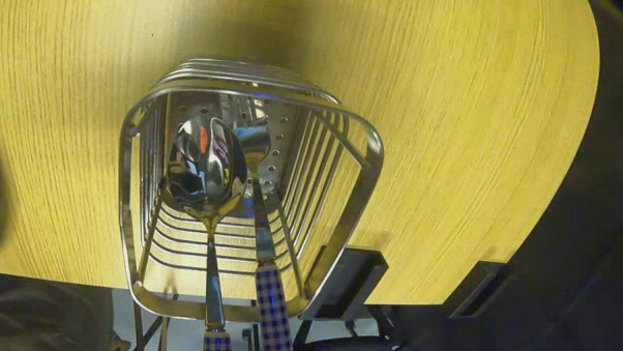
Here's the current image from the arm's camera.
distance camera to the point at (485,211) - 280 millimeters
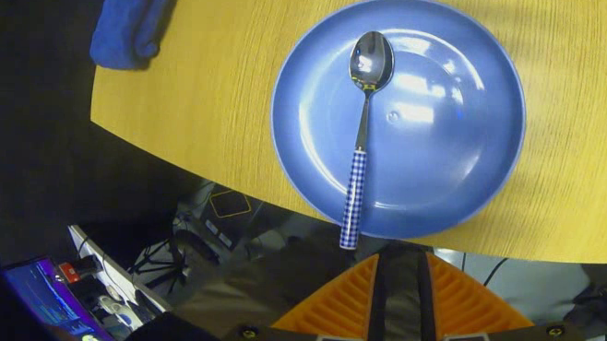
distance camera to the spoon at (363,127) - 245 millimeters
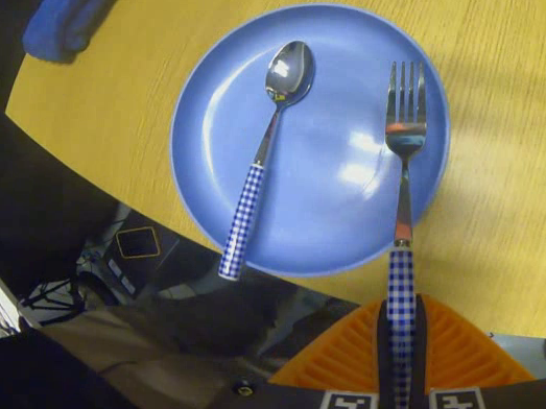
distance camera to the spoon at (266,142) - 251 millimeters
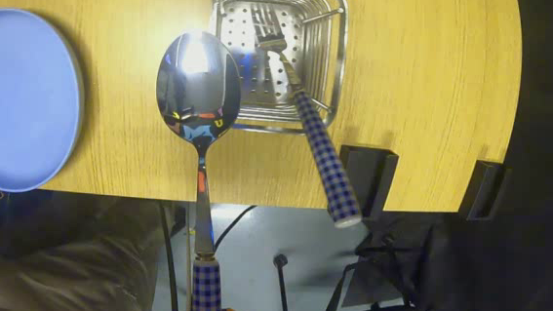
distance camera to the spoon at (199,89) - 140 millimeters
